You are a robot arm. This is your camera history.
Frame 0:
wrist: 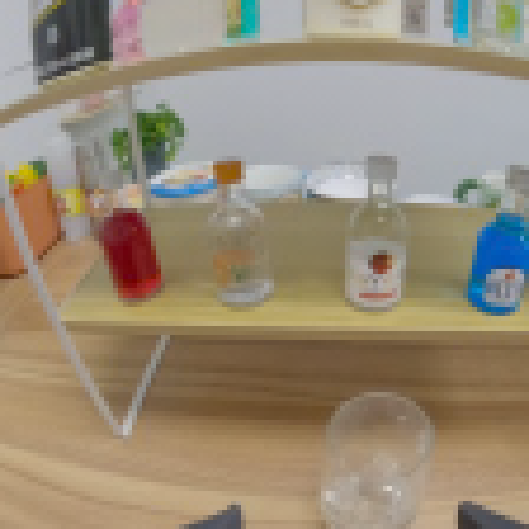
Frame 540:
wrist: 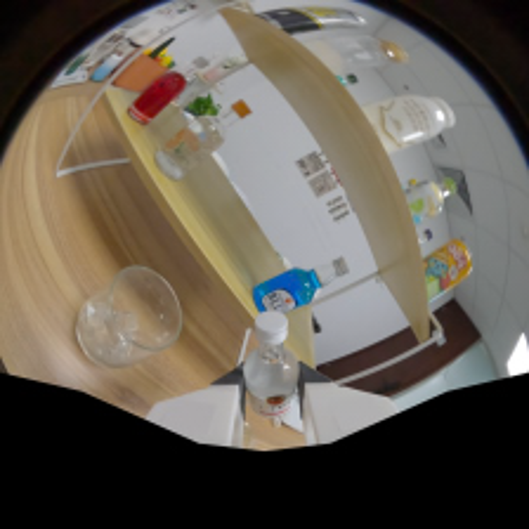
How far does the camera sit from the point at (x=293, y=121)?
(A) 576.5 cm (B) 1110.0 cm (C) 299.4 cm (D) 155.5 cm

(D)

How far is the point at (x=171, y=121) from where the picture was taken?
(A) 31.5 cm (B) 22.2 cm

(B)

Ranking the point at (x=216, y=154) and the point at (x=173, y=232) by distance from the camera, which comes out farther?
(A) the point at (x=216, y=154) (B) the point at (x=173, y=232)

(A)

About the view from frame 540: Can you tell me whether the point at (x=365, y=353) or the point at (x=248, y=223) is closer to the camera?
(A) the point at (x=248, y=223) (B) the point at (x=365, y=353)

(A)

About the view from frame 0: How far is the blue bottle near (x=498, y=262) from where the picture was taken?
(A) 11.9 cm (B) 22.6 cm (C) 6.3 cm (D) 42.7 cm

(B)

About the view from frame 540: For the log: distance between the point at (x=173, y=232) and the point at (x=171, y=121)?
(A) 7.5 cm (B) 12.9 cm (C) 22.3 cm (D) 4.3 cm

(C)

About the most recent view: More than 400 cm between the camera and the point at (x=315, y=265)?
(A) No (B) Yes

(A)

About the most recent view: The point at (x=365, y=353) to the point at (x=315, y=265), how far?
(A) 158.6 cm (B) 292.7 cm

(A)

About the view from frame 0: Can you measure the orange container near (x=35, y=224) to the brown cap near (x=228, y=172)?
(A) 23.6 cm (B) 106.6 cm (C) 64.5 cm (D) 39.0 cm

(C)

